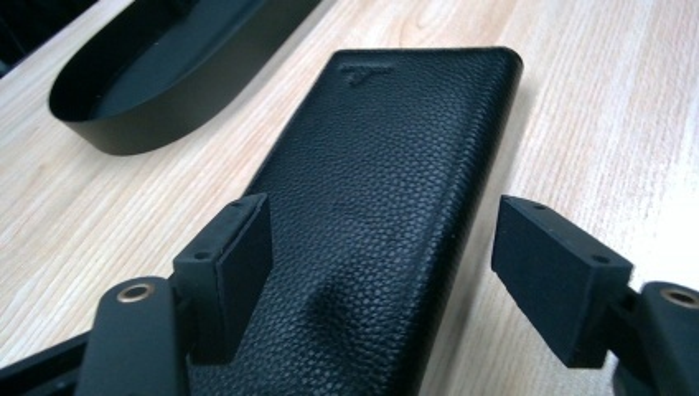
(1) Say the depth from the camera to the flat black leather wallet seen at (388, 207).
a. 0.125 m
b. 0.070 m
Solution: a
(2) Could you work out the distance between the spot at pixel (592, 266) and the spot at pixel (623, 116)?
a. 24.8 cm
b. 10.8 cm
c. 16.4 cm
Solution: b
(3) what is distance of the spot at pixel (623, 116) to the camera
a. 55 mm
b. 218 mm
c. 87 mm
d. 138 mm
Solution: d
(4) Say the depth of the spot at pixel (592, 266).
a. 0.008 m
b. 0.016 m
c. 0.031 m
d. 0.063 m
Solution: d
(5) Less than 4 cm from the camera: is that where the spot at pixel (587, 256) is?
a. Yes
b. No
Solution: b
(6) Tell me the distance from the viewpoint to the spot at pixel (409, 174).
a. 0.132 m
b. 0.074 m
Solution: a
